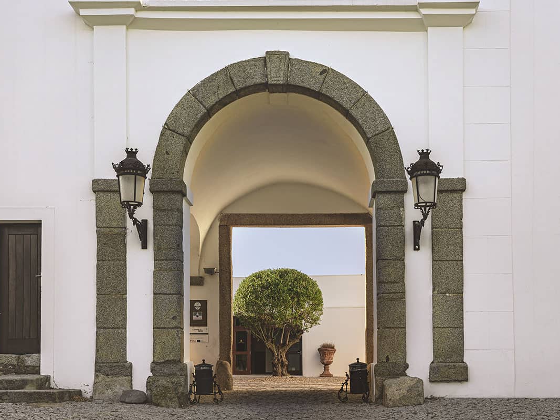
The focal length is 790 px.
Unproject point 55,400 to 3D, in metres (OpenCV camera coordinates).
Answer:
(-1.90, 1.61, 6.67)

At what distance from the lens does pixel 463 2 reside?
691 centimetres

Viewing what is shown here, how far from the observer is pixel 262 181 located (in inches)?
463

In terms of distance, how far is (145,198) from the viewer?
705 cm

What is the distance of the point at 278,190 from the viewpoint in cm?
1209

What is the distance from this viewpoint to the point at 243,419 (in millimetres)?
6288

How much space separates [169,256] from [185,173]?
2.83 ft

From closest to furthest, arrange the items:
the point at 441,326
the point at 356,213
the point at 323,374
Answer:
the point at 441,326 → the point at 356,213 → the point at 323,374

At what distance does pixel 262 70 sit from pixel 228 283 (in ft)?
17.8

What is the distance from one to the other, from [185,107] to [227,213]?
5057 mm

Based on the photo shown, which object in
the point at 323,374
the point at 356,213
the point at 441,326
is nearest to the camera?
the point at 441,326

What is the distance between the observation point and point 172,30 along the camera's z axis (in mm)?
7235

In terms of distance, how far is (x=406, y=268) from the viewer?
274 inches

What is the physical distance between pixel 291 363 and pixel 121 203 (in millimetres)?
11568

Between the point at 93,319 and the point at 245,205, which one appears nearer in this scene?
the point at 93,319

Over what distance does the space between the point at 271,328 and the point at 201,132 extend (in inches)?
288

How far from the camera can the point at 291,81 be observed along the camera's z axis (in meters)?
7.15

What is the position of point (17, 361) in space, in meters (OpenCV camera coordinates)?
(-2.35, 1.36, 7.07)

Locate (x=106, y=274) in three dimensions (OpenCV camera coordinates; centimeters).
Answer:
(-153, 57, 694)

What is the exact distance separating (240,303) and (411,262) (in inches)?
287

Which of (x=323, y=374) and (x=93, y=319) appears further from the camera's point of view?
(x=323, y=374)

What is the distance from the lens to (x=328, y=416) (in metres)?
6.56

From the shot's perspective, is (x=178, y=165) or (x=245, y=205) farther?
(x=245, y=205)
